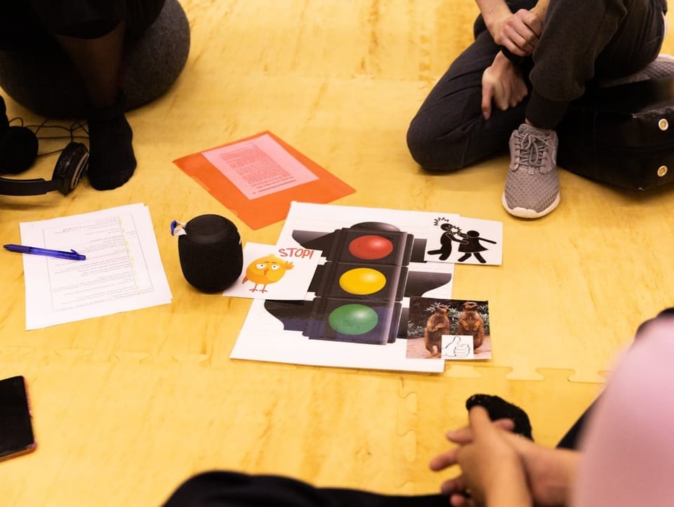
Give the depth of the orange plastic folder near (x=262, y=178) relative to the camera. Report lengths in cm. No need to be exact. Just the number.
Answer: 207
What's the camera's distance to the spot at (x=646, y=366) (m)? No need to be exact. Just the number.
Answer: 1.08
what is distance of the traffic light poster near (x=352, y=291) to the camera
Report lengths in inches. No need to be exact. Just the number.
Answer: 72
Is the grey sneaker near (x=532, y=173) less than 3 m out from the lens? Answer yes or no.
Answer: Yes
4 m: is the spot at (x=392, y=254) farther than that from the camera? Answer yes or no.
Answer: No
